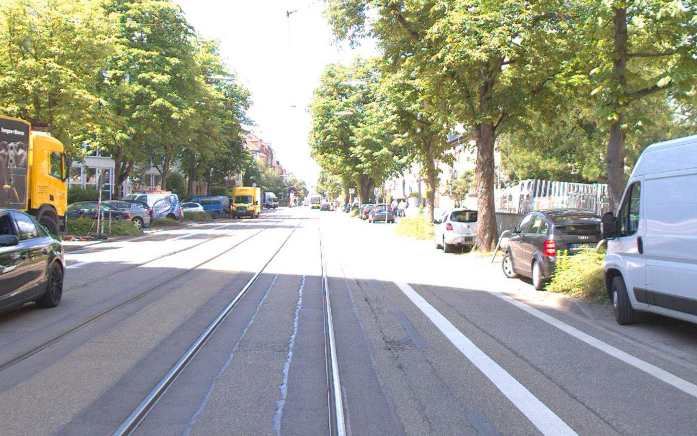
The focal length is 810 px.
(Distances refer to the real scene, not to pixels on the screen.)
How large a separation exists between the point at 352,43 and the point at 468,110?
5.20 meters

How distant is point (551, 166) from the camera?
5642 cm

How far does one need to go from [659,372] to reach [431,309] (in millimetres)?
4638

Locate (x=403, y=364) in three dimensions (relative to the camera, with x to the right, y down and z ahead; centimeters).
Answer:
(54, 138, 813)

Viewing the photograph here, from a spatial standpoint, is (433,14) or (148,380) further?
(433,14)

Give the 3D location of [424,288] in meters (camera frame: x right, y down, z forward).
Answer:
(1.45, 1.30, 15.71)

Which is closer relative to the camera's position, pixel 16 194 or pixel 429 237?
pixel 16 194

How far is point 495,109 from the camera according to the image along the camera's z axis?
2330cm

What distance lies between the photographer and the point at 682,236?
9.68m

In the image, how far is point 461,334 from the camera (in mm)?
10102

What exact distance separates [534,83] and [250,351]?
56.2ft

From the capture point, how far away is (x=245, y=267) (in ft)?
64.1

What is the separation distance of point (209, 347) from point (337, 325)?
208 centimetres

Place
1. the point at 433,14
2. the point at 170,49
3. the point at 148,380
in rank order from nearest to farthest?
the point at 148,380, the point at 433,14, the point at 170,49

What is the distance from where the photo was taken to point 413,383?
7151mm

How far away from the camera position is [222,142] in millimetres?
71117

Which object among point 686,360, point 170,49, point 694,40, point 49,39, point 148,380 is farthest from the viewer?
point 170,49

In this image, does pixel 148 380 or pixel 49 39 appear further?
pixel 49 39

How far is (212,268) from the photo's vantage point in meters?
19.4

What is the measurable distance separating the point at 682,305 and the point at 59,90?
27.8 meters

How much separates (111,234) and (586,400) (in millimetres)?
30795

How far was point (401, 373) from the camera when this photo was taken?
759 centimetres

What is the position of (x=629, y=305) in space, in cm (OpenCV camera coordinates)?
(396, 116, 1152)
